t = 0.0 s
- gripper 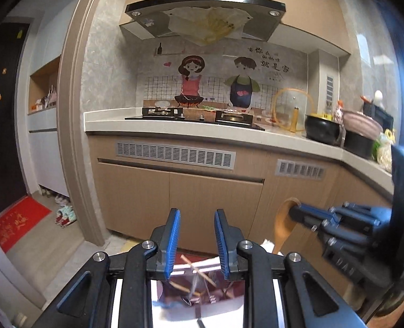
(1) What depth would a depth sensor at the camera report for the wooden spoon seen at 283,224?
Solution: 16.6 cm
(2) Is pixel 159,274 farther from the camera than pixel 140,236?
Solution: no
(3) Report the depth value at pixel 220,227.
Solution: 10.6 cm
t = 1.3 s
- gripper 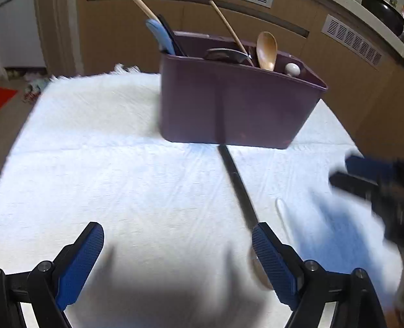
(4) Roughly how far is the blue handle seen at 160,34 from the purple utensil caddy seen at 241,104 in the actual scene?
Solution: 10.5 cm
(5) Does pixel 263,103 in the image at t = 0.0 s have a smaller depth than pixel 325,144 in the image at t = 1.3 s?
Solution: no
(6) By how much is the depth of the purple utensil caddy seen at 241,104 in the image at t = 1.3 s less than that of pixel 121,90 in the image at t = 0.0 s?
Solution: 80.7 cm
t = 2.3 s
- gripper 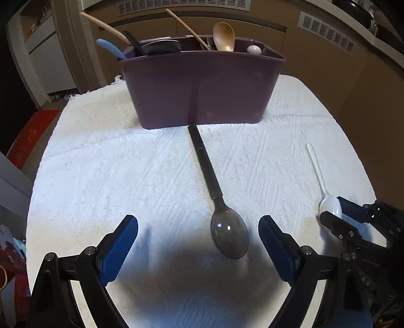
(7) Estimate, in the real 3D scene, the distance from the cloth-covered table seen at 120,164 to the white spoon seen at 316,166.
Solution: 26.4 cm
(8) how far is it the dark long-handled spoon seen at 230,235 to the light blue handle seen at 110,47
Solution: 21.3 cm
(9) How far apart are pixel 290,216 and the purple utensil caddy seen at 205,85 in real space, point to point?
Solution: 17.4 cm
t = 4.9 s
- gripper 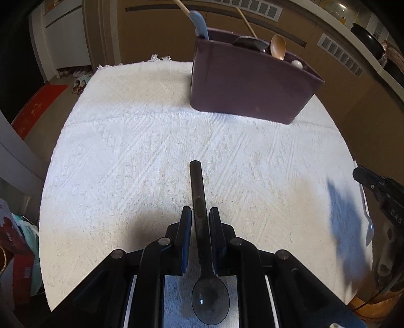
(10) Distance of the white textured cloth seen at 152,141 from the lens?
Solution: 17.5 cm
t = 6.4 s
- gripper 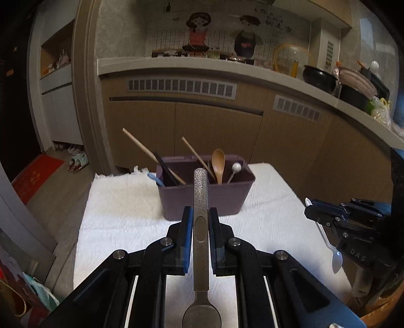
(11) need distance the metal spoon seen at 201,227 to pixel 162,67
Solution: 75.7 cm
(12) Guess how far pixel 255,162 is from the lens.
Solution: 86.9 cm
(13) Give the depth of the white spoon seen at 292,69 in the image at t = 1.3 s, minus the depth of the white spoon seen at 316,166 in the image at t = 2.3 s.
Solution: 3.5 cm
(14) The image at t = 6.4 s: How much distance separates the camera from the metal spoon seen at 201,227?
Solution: 10.9 cm
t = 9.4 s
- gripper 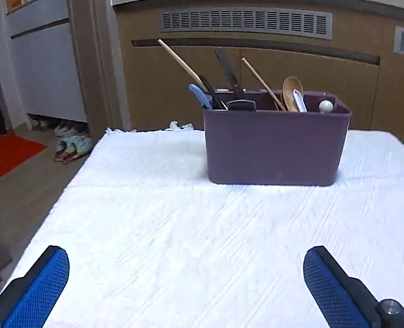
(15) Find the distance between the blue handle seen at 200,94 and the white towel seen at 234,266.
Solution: 19.0 cm
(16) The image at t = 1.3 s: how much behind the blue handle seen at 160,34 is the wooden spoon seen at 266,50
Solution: 7.8 cm
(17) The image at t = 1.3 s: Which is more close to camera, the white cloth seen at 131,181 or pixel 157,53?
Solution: the white cloth seen at 131,181
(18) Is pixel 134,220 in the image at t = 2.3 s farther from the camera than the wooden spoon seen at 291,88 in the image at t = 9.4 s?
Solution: no
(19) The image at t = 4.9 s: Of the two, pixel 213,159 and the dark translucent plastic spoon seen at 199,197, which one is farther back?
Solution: pixel 213,159
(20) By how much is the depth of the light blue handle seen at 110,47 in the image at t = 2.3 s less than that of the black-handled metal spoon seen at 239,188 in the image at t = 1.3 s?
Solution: 10.0 cm
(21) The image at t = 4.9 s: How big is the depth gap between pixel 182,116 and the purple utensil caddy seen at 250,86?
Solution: 3.1 cm
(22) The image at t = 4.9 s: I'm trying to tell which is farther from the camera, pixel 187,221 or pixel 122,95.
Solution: pixel 122,95
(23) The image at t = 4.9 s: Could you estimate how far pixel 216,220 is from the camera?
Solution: 9.9 cm
